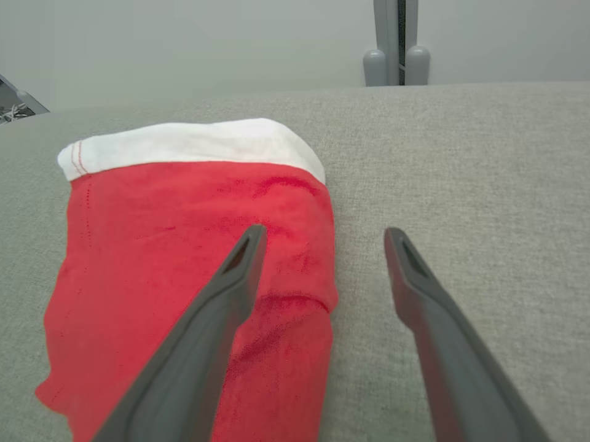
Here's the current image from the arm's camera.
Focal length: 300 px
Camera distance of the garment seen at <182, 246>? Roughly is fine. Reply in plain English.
It's about 15 cm away.
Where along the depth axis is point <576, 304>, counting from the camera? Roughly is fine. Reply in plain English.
About 12 cm.
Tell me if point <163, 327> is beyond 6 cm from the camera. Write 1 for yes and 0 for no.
1
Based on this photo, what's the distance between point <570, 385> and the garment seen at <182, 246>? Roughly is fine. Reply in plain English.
18 cm
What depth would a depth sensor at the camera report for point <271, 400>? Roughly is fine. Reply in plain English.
Estimated at 11 cm.
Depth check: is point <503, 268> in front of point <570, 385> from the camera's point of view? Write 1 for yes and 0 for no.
0
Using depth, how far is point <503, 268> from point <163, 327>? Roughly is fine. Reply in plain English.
17 cm or so.
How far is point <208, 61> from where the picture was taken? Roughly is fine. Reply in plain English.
Looks like 60 cm.
